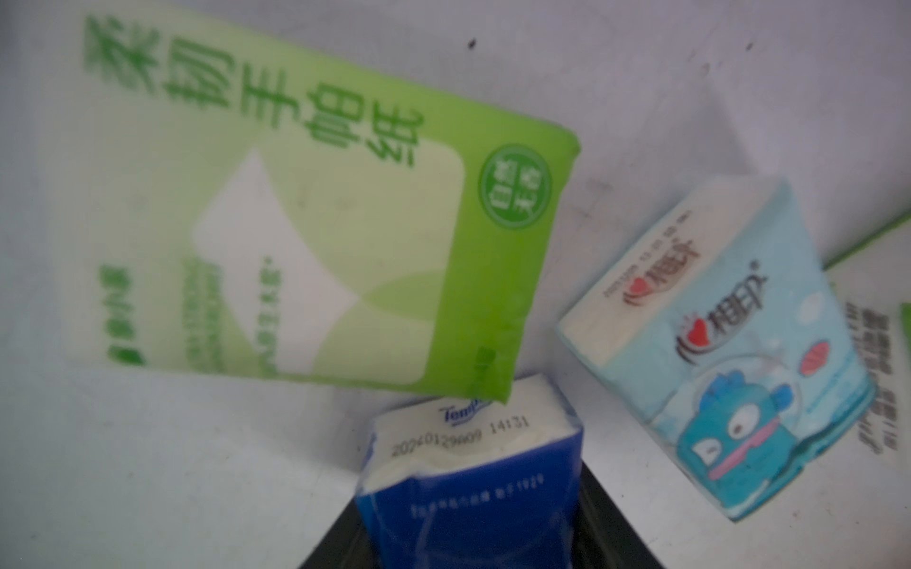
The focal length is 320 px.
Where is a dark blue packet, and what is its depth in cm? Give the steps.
Position in the image: (468, 483)
Opposite edges: (362, 471), (580, 471)
Size in pixels = 580 - 362 = 218 px
Actual size: about 4.6 cm
Distance from the camera = focal length * actual size / size in pixels = 320 * 4.6 / 218 = 6.8 cm
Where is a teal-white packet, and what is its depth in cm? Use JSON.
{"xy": [729, 369], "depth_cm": 7.0}
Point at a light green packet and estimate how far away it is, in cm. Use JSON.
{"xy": [296, 221], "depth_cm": 4.7}
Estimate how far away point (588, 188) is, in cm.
7.8
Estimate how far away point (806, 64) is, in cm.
7.6
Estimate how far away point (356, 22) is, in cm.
6.0
